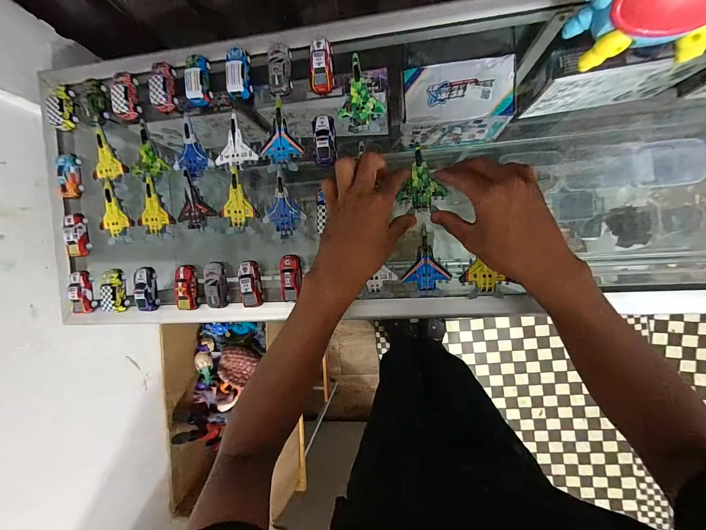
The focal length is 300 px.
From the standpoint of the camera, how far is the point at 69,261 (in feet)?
1.54

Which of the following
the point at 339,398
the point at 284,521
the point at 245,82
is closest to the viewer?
the point at 245,82

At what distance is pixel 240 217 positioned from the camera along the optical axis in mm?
409

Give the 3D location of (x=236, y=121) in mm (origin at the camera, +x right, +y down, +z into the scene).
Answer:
(-158, -194, 408)

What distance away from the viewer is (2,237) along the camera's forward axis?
473 millimetres

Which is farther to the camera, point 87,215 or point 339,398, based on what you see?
point 339,398

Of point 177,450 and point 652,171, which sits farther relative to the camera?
point 652,171

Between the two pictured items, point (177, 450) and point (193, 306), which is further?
point (177, 450)

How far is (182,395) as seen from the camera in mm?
800

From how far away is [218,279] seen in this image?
420 mm

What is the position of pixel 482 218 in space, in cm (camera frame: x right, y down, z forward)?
(13.2, -4.7, 30.6)

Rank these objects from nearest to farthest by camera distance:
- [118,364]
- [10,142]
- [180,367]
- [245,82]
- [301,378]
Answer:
1. [301,378]
2. [245,82]
3. [10,142]
4. [118,364]
5. [180,367]

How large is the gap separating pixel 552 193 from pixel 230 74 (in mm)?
1032

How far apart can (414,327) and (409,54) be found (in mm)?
1146

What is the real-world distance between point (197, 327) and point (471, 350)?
3.897ft

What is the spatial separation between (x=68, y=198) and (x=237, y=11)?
0.47 metres

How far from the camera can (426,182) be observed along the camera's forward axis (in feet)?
1.20

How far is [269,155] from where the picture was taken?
40.0cm

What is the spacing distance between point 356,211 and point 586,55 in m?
0.31

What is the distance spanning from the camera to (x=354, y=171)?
32.5 centimetres

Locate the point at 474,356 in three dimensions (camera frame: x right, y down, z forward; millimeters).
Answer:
(578, 437, 1438)

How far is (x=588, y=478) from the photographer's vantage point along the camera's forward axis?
0.47 m

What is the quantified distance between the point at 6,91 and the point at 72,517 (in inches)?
29.08
